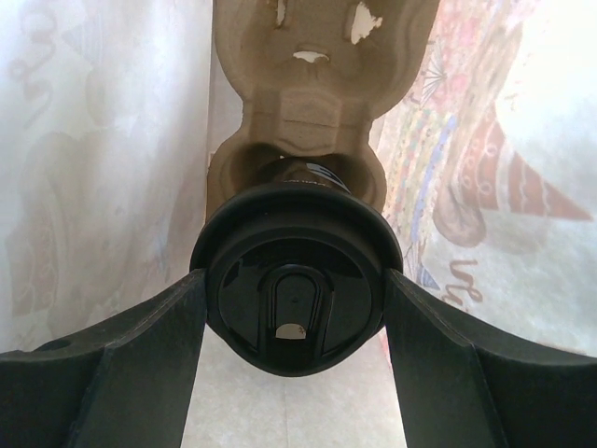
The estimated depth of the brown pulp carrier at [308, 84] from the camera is 17 centimeters.
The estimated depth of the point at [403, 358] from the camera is 12 centimeters.
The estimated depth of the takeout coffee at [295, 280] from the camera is 14 centimeters.
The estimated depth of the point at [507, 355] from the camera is 6 centimeters.
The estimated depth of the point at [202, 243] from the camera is 14 centimeters.
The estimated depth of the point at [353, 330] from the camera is 15 centimeters.
